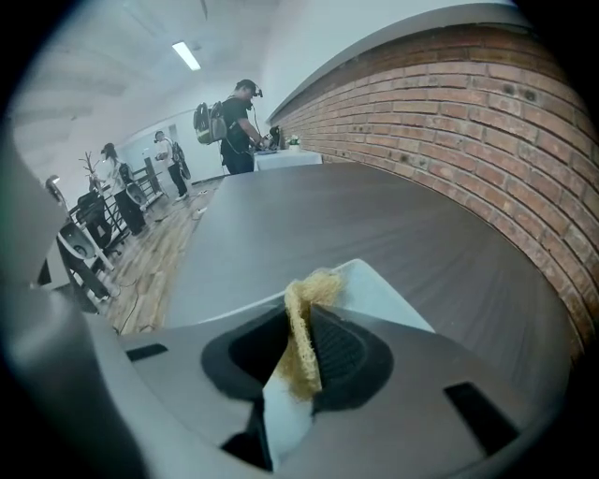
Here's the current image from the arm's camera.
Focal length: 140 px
Prompt: Between the scrubber at (302, 341) and the surface at (412, 240), which is nearer the lens?
Response: scrubber at (302, 341)

Prompt: How far off is the scrubber at (302, 341) from the surface at (412, 240)? Answer in cm. Number only.
Response: 24.1

Prompt: Does the camera see the surface at (271, 213) at a greater distance than the surface at (293, 312)?
Response: Yes.

Prompt: Can you tell how far the surface at (328, 159) is from the camera? Answer in cm. Number only.
Response: 111.6

Prompt: Quick one: depth of the surface at (308, 155)? Answer in cm. Number only.
Response: 118.6

